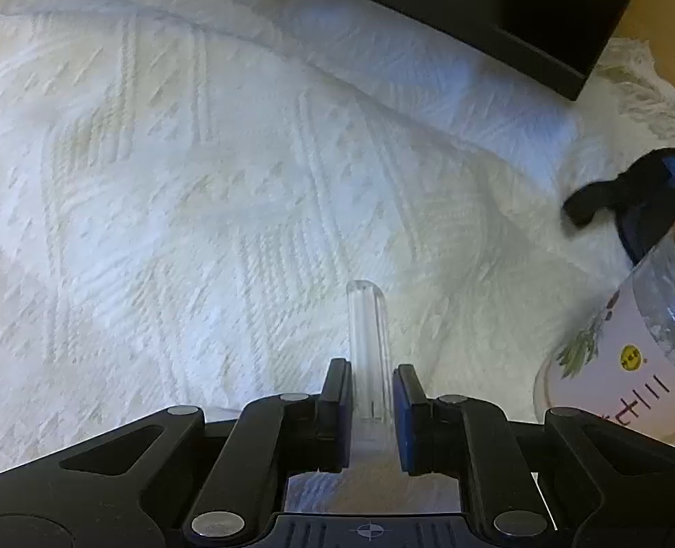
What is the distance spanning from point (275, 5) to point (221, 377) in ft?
0.835

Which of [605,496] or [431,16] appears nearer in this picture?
[605,496]

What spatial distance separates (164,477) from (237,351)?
9.5 cm

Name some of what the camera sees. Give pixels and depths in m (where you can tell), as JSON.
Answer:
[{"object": "white knitted cloth", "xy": [92, 141], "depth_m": 0.187}, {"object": "clear plastic strip", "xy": [366, 327]}]

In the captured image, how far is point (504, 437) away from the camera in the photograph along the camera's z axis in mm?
83

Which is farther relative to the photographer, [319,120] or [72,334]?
[319,120]

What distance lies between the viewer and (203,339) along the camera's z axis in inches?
6.63

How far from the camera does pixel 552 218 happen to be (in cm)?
29.2

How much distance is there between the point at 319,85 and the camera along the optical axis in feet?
0.761

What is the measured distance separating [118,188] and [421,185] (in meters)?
0.127

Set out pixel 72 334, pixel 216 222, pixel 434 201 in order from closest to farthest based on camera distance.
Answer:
pixel 72 334, pixel 216 222, pixel 434 201

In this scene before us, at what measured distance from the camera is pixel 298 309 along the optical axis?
0.176 meters

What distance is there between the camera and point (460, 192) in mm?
231

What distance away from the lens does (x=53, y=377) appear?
0.149m

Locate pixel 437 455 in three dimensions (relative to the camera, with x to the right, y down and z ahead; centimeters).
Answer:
(2.0, 3.7, 9.7)

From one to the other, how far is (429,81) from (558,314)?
0.167 m

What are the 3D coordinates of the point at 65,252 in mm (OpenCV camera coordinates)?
(-103, -7, 172)

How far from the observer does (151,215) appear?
0.181 meters
